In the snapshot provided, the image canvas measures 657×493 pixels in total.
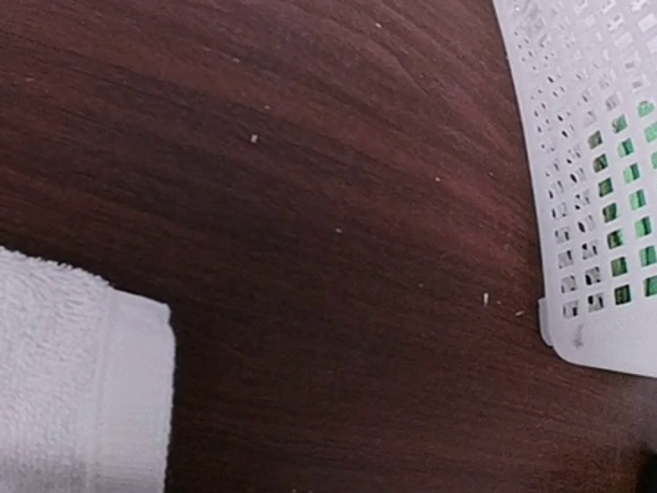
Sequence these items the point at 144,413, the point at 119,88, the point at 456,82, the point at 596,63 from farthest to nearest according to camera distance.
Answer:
1. the point at 456,82
2. the point at 596,63
3. the point at 119,88
4. the point at 144,413

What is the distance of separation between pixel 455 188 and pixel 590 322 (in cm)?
7.5

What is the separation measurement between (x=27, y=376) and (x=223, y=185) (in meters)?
0.072

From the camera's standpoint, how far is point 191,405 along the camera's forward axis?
113 millimetres

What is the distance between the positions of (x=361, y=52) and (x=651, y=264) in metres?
0.132

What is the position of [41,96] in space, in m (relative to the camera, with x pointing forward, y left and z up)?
(0.110, 0.073, 0.040)

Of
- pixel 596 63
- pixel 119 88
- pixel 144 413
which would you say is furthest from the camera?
pixel 596 63

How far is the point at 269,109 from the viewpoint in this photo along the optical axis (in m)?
0.151

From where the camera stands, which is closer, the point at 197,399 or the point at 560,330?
the point at 197,399

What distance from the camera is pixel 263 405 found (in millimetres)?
124

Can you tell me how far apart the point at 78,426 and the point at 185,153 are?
7.6 centimetres

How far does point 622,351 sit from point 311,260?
12.0cm

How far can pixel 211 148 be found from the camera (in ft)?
0.444

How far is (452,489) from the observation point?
15.4cm

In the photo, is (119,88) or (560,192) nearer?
(119,88)

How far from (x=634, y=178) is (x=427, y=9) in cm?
12.8

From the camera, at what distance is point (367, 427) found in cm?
14.1

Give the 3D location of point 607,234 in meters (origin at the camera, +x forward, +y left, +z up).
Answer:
(0.170, -0.107, 0.006)

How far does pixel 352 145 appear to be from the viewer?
0.167 metres

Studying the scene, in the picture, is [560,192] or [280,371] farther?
[560,192]

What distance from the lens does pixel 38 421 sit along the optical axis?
0.089 m

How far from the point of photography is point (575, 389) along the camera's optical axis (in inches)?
8.47

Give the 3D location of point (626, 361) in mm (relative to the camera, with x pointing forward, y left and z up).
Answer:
(159, -111, -40)
